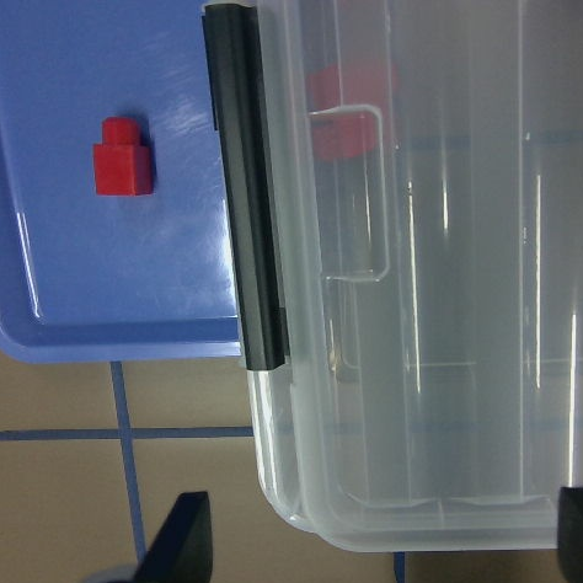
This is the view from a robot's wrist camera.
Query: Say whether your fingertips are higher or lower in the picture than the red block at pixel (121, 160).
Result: lower
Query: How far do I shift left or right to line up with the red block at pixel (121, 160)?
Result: left: 17.5 centimeters
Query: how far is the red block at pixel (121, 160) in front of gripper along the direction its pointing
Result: 27.9 centimeters
